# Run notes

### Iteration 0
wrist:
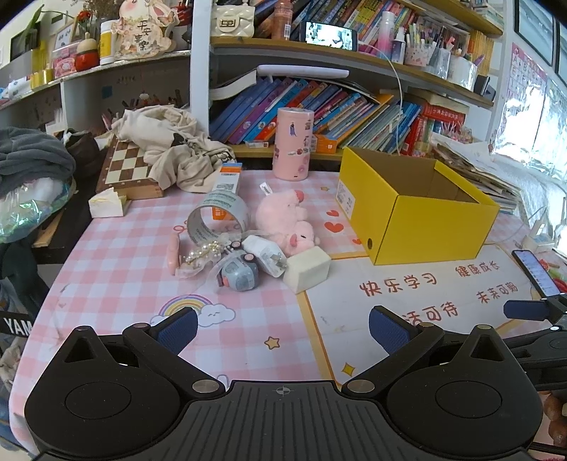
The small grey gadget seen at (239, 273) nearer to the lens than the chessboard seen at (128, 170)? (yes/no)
yes
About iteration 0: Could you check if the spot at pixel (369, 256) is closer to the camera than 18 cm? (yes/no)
no

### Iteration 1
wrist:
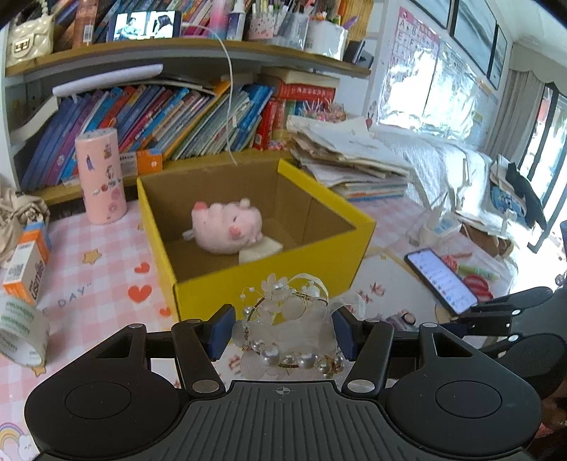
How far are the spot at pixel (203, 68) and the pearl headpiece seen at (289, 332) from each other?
about 71.2 cm
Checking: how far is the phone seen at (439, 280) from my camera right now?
about 41.3 cm
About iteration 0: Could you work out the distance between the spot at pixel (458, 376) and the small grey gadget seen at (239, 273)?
about 26.8 cm
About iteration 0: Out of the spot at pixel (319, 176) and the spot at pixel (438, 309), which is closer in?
the spot at pixel (438, 309)
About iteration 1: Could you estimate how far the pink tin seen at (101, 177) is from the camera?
about 36.5 cm
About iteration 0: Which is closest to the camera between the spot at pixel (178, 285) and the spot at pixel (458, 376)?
the spot at pixel (458, 376)
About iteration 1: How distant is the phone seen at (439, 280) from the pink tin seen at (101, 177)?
about 62.0 cm
